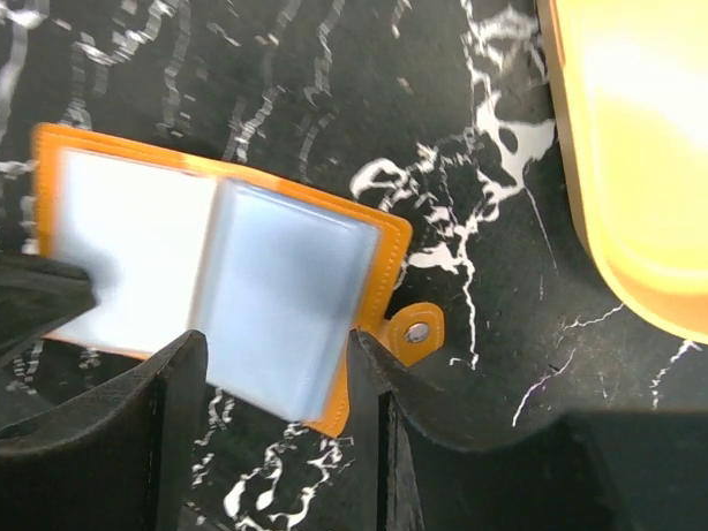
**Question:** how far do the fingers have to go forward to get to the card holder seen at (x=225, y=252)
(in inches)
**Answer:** It's 2.6 in.

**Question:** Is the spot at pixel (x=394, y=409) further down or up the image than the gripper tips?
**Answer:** The spot at pixel (x=394, y=409) is further down in the image.

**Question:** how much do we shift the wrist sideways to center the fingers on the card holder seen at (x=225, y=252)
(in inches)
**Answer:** My estimate is 0.9 in left.

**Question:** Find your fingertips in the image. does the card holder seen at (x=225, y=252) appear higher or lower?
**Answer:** In the image, the card holder seen at (x=225, y=252) appears higher than the fingertips.

